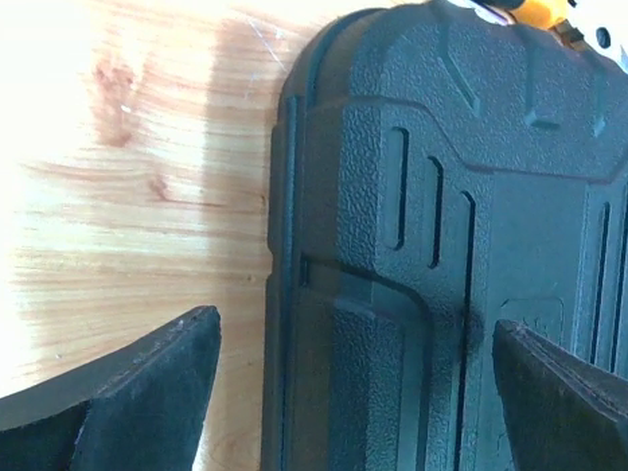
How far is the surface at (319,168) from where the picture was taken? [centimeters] 14.1 centimeters
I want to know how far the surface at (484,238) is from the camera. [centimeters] 14.8 centimeters
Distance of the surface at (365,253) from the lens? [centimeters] 13.5 centimeters
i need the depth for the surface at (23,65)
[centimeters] 16.0 centimeters
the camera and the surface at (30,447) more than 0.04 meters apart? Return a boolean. true
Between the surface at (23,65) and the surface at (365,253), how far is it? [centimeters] 11.3 centimeters
